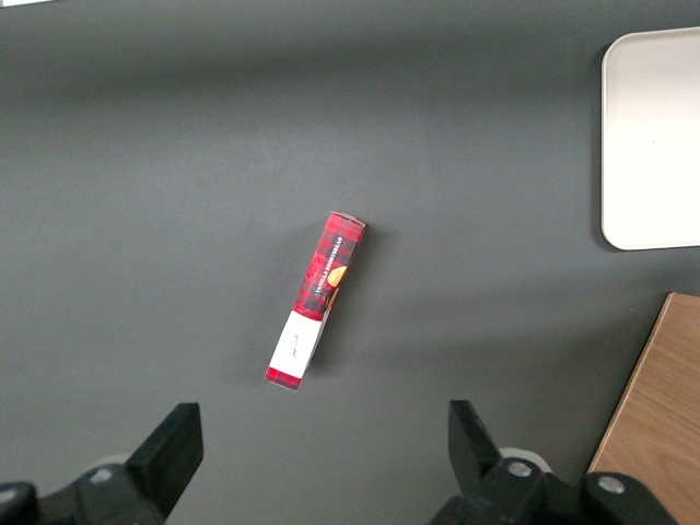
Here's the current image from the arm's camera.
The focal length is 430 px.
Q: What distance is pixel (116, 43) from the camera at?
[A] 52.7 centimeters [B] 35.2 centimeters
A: A
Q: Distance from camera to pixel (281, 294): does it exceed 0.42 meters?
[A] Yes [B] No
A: A
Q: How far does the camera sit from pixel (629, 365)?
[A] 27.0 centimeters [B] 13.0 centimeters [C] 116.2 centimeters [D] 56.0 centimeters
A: D
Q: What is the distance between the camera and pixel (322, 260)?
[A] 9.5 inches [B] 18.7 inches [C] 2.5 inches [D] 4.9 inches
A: B
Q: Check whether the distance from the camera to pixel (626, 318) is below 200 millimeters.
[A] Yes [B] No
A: B
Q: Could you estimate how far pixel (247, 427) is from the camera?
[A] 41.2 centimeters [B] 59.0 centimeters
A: B
